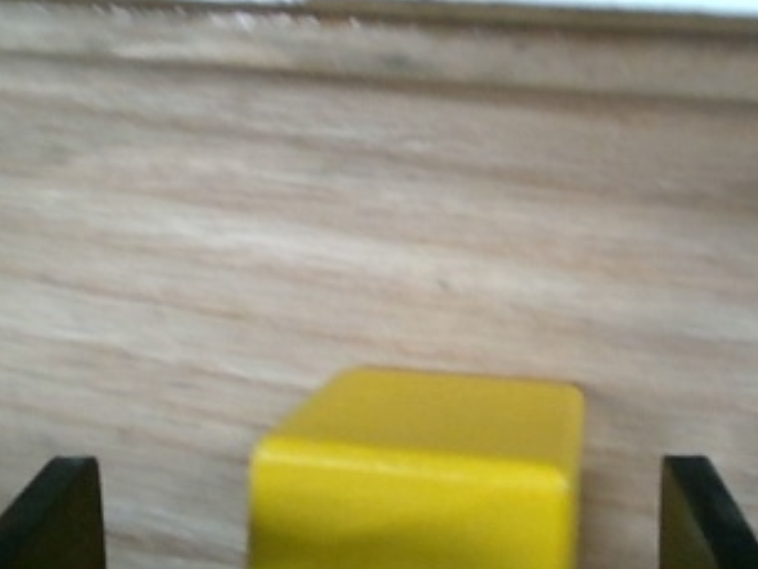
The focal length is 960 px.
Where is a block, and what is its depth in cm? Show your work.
Pixel: (414, 560)
Endpoints: (250, 552), (577, 560)
Size in pixels = sqrt((577 - 250)^2 + (560 - 552)^2) = 327 px
Real size: about 4.8 cm
Distance = focal length * real size / size in pixels = 960 * 4.8 / 327 = 14.1 cm
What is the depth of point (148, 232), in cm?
19.6
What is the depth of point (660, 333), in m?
0.18
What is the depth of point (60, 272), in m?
0.20
